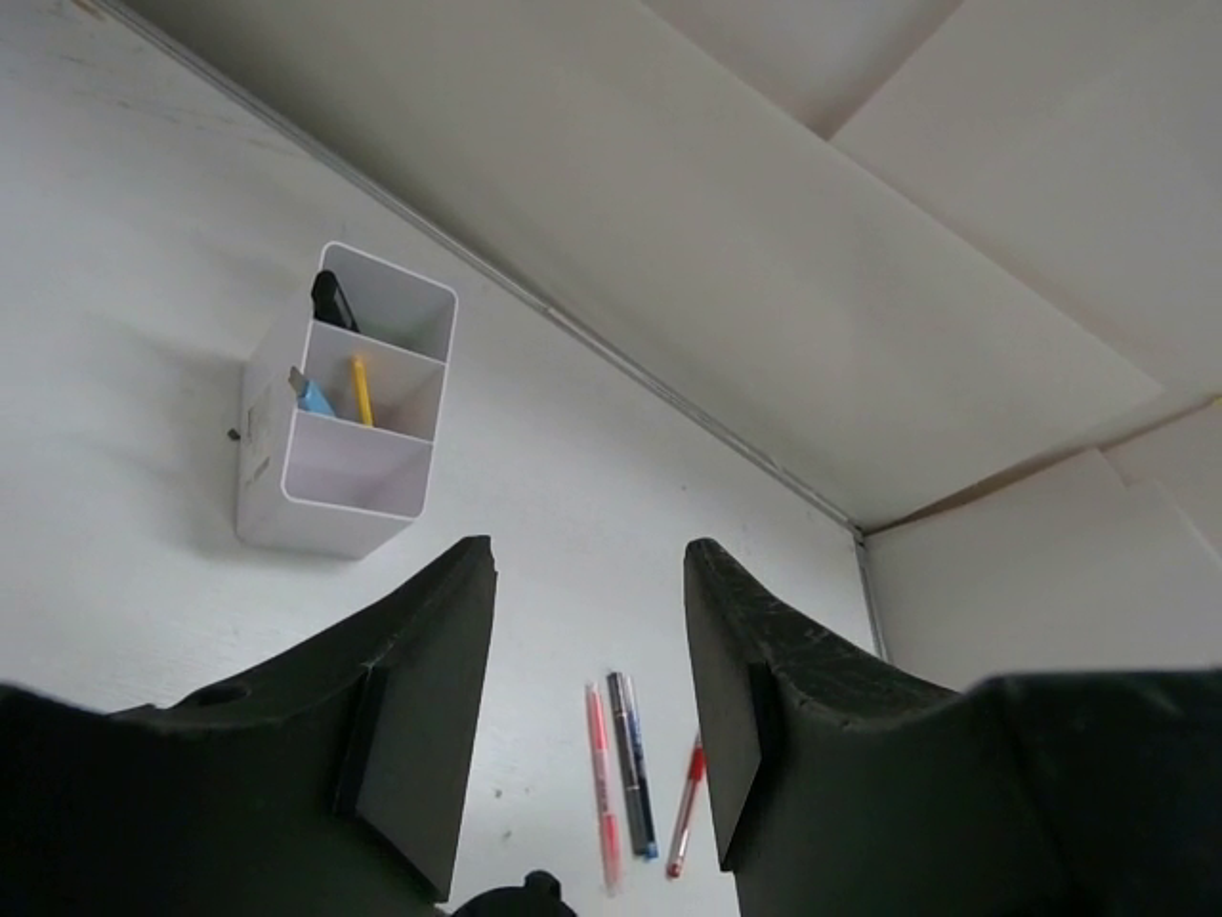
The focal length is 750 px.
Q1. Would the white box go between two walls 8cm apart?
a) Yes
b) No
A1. b) No

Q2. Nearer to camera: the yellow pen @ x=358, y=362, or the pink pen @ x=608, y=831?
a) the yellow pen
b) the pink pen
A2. a) the yellow pen

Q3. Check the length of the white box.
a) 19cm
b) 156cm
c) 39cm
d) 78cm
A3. a) 19cm

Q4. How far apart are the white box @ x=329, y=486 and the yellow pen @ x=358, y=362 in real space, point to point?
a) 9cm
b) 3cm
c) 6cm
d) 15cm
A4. a) 9cm

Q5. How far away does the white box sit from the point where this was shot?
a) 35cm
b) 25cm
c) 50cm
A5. c) 50cm

